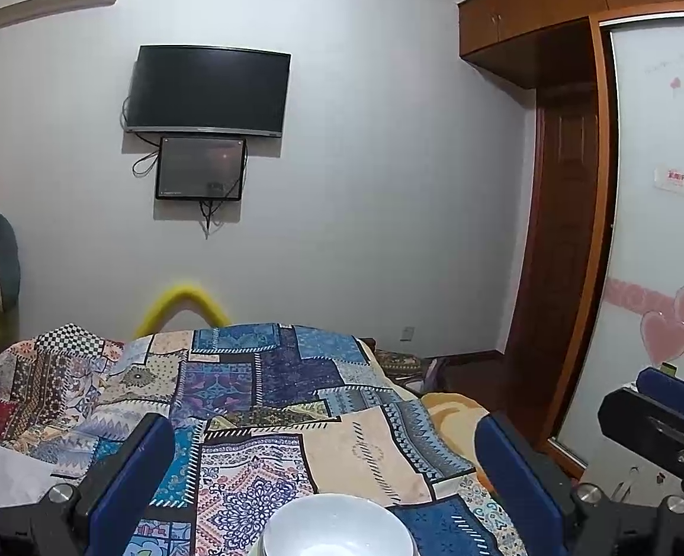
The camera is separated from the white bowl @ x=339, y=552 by 29.9 cm.
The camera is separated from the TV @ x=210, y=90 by 141.6 cm.
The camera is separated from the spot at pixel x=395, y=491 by 44.4 cm.
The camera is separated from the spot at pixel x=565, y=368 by 130.0 cm.
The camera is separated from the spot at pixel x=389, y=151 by 187.7 cm.
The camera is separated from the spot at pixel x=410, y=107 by 186.9 cm.
